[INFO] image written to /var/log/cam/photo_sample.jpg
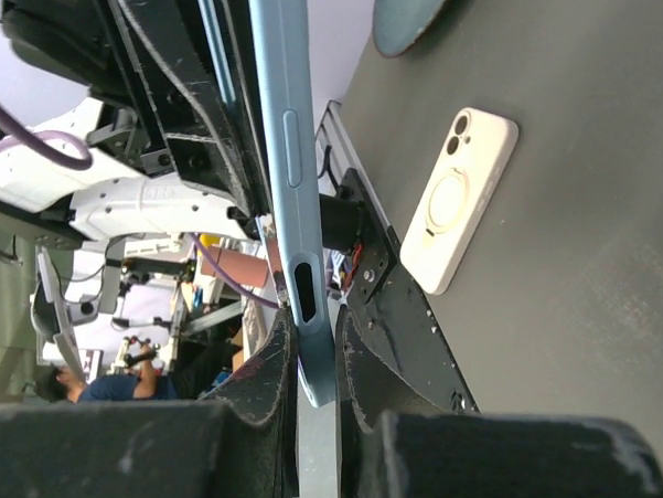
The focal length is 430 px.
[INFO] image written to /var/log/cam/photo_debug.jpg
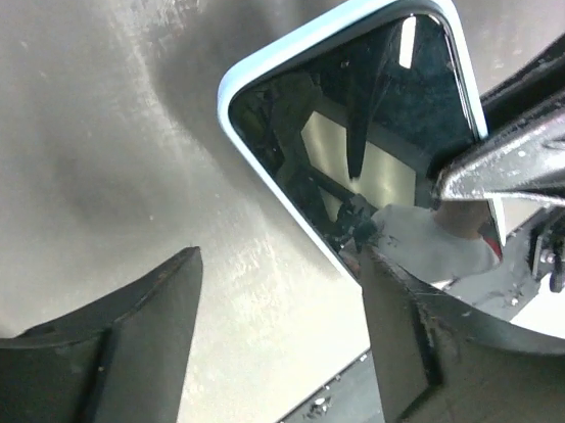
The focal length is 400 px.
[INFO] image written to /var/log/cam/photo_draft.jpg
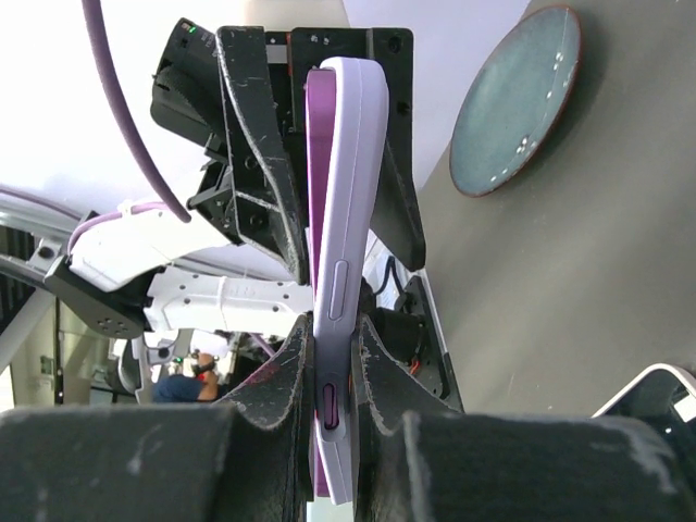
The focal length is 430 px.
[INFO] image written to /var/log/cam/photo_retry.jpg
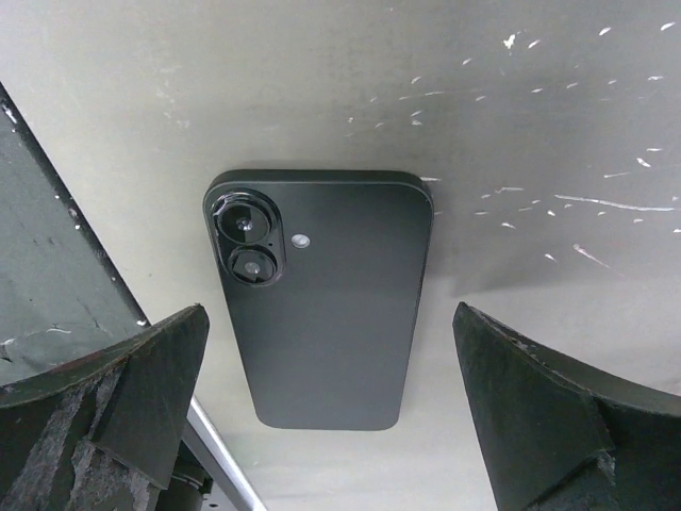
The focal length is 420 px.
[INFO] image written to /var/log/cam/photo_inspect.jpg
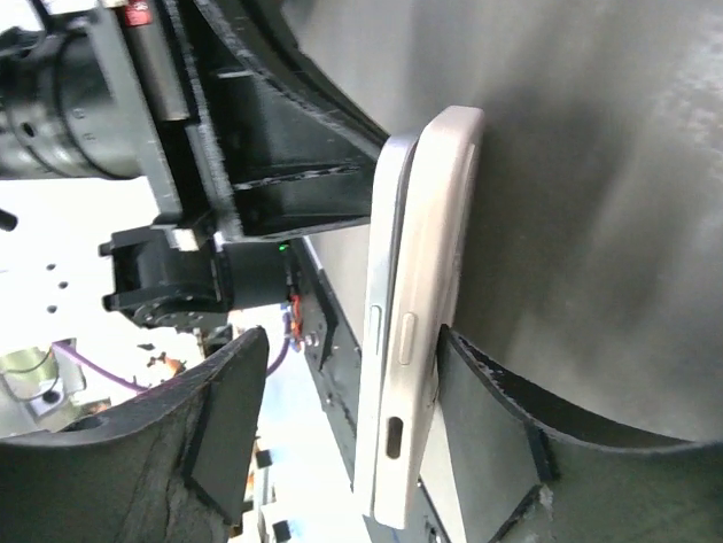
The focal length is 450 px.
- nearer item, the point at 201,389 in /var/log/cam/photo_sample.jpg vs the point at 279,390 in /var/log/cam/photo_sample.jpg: The point at 279,390 in /var/log/cam/photo_sample.jpg.
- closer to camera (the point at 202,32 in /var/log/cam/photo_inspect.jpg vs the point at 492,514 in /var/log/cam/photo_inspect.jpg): The point at 492,514 in /var/log/cam/photo_inspect.jpg.
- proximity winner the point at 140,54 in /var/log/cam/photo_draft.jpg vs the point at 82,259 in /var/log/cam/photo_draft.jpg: The point at 82,259 in /var/log/cam/photo_draft.jpg.
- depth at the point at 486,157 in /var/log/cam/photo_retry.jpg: 0.121 metres.
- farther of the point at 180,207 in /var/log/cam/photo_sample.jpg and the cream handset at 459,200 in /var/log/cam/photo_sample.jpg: The point at 180,207 in /var/log/cam/photo_sample.jpg.
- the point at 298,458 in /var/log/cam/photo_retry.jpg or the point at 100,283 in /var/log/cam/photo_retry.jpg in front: The point at 100,283 in /var/log/cam/photo_retry.jpg.
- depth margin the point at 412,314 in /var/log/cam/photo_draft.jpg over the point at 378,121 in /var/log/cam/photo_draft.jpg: 0.473 metres.
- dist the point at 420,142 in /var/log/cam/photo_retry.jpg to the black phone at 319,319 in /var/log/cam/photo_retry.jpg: 0.079 metres.
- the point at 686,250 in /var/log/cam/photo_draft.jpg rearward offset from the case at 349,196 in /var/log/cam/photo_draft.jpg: 0.166 metres.
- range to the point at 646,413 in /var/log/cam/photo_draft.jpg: 0.252 metres.
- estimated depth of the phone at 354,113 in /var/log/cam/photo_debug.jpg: 0.125 metres.
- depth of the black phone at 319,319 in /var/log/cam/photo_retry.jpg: 0.164 metres.
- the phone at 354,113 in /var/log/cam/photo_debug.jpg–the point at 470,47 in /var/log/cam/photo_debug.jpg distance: 0.145 metres.
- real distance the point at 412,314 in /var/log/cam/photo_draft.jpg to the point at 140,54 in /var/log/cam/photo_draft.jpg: 0.520 metres.
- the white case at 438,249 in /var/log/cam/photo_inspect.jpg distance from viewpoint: 0.119 metres.
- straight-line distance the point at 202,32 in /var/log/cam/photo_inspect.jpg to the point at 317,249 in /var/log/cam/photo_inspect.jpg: 0.244 metres.
